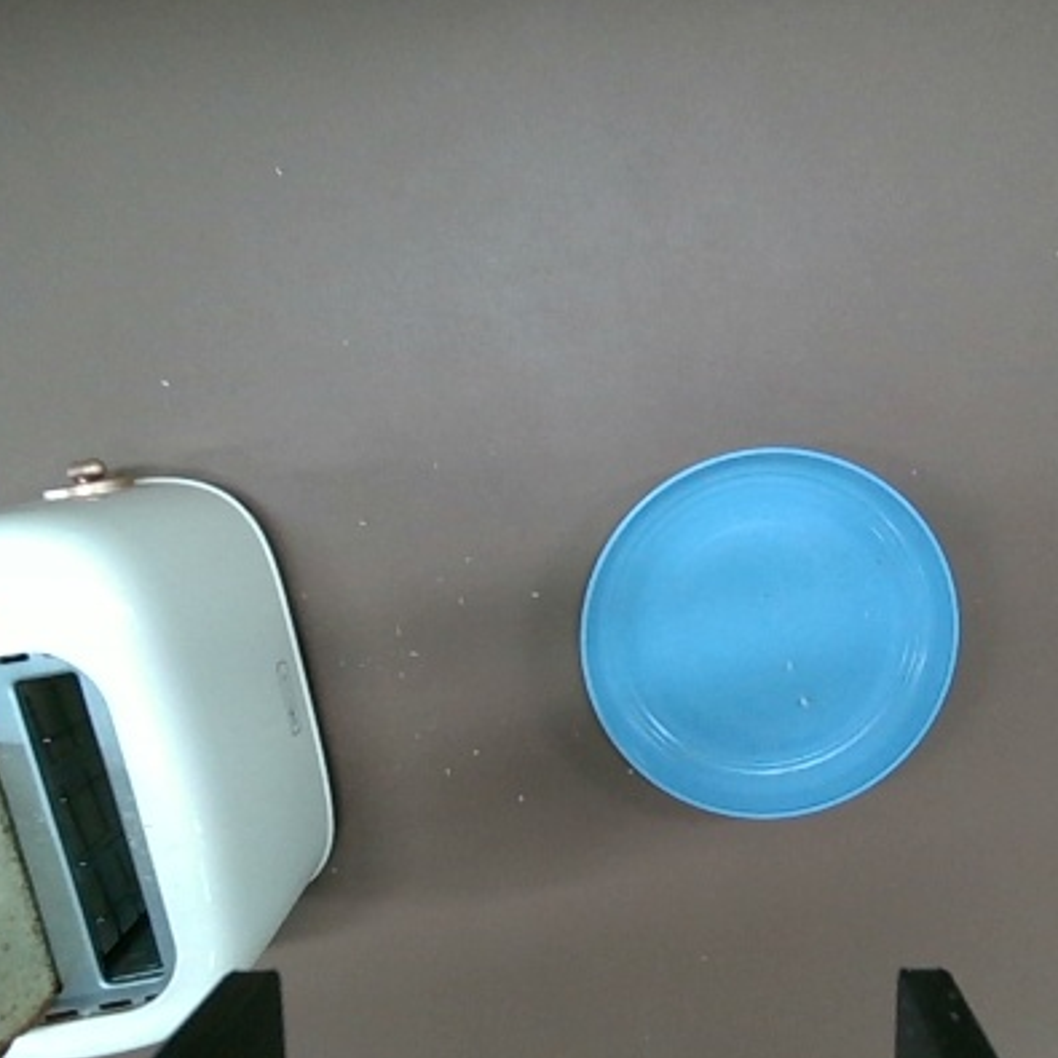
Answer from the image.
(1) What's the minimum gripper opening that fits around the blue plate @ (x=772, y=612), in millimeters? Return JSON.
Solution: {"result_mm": 199}
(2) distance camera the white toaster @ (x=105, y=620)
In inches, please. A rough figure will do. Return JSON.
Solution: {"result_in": 15}
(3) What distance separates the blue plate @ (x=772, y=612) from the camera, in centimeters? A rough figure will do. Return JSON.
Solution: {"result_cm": 55}
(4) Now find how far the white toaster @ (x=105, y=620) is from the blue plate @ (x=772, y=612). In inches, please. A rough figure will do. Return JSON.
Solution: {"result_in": 12}
